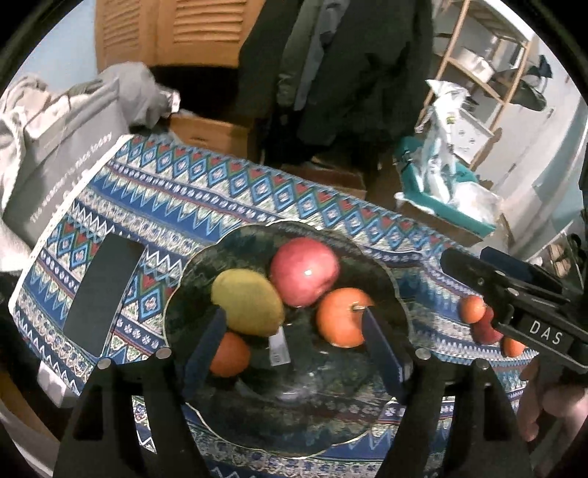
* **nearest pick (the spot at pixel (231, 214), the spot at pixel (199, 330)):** The spot at pixel (199, 330).
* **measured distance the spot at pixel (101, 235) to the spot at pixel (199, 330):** 11.0 inches.
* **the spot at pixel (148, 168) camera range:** 12.0 inches.
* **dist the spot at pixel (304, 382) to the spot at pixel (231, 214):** 9.1 inches.
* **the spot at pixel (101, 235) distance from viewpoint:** 9.3 inches.
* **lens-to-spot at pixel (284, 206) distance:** 12.5 inches.
